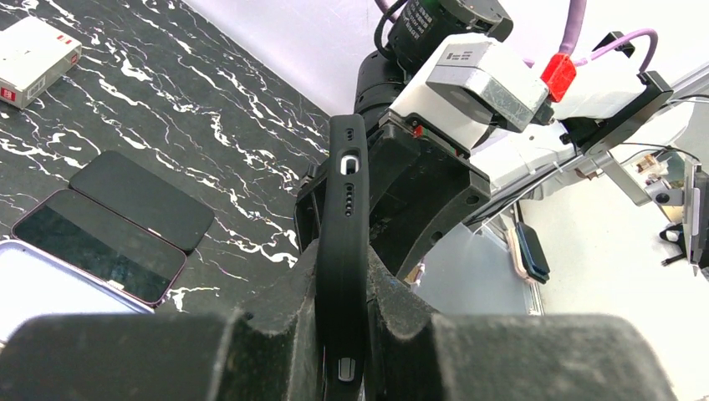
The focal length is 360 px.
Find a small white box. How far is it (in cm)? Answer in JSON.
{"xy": [40, 52], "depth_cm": 40.3}
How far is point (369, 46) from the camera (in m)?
0.697
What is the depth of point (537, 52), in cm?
64.8
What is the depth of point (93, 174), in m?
0.398
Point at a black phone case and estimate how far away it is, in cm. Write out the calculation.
Location: (340, 265)
Edges: (318, 256), (367, 257)
Apparent size = sqrt((367 - 318)^2 + (257 - 256)^2) = 49 px
Actual size ≈ 1.2 cm
Distance from the camera = focal length * actual size / apparent size = 360 * 1.2 / 49 = 8.8 cm
